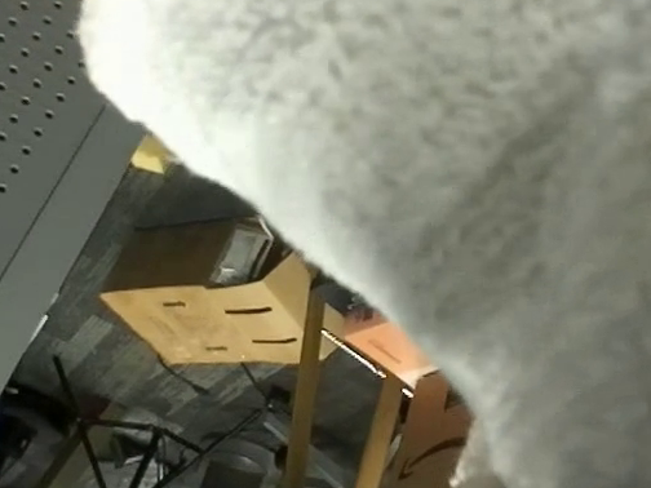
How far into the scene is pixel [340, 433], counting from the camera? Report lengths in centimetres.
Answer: 236.6
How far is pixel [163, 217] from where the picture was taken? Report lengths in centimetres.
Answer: 211.9
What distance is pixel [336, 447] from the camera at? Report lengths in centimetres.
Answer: 242.9
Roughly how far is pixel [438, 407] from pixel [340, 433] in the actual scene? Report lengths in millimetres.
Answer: 1247
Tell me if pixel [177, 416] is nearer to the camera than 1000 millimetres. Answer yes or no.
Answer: no
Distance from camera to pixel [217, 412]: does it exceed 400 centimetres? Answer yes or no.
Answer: no
